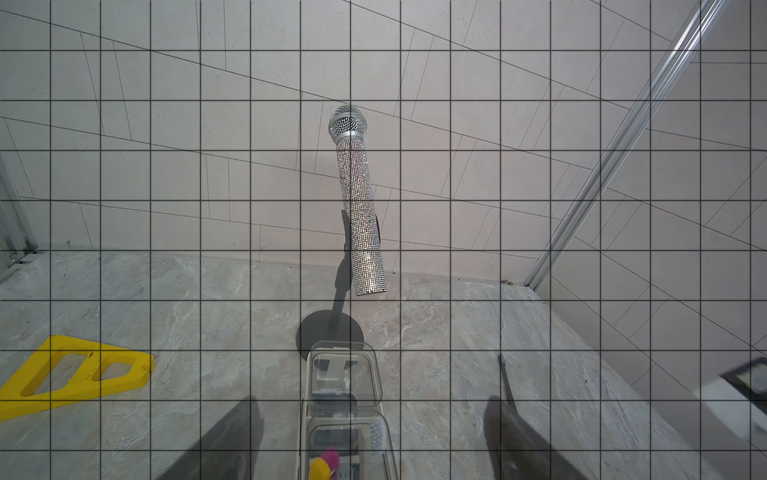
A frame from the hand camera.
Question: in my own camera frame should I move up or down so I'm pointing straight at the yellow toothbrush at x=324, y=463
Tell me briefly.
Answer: Camera frame says down.

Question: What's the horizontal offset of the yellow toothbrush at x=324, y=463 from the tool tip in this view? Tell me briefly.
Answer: Should be 26mm left.

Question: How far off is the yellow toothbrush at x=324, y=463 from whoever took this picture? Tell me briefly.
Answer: That's 148mm.

